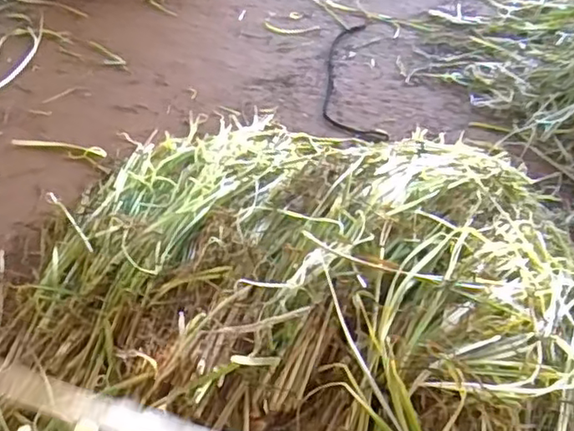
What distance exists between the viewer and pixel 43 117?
4.425 ft

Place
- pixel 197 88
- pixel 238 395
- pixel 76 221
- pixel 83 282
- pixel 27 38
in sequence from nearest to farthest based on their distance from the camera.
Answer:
pixel 238 395, pixel 83 282, pixel 76 221, pixel 197 88, pixel 27 38

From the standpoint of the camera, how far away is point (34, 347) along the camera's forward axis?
34.87 inches

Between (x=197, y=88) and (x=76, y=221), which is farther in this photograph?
(x=197, y=88)

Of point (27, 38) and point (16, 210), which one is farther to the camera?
point (27, 38)

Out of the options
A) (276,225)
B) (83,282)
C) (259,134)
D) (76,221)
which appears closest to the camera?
(276,225)

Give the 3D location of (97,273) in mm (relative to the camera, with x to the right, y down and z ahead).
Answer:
(-286, 88, 915)

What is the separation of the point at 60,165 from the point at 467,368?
0.89m

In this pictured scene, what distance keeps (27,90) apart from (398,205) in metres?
1.01

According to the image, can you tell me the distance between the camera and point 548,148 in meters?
1.27

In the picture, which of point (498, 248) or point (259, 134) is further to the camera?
point (259, 134)

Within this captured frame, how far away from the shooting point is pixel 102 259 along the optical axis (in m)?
0.94

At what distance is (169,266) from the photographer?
0.88 m

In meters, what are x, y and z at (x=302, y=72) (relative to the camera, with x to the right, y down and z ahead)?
(0.039, -0.352, 1.491)

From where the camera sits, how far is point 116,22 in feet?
5.42

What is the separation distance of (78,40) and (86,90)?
23.3 centimetres

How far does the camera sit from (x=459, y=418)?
720 millimetres

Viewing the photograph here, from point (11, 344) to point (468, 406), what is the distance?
0.66m

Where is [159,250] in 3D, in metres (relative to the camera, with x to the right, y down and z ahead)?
(-0.190, 0.052, 0.902)

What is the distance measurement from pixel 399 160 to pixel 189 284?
37.8 cm

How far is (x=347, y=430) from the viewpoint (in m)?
0.67

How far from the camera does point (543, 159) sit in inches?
49.41

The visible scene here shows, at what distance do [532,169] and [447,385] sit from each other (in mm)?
698
